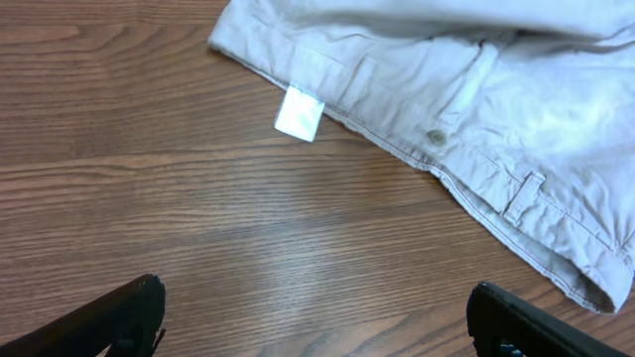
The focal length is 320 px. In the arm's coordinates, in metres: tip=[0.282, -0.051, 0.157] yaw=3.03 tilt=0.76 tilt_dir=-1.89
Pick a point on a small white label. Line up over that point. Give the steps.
Small white label: at (303, 108)
Spot straight below the gripper: (275, 280)
Offset right in the image ≈ 0.017 m
Offset up in the image ≈ 0.151 m
Image right, in the arm's axes = (cos(yaw), sin(yaw)) = (cos(3.03), sin(3.03)) = (-0.994, 0.111)
Image up, in the arm's axes = (-sin(yaw), cos(yaw)) = (-0.111, -0.994)
Move = offset right × image right + offset up × image up = 0.017 × (-0.994, 0.111) + 0.151 × (-0.111, -0.994) = (-0.034, -0.148) m
Target = tip + move = (0.282, -0.051) + (-0.034, -0.148) = (0.248, -0.199) m
Length of the move = √((-0.034)² + (-0.148)²) = 0.152 m
Lined up before the move (within 0.02 m)? 0.152 ≥ 0.02, so no
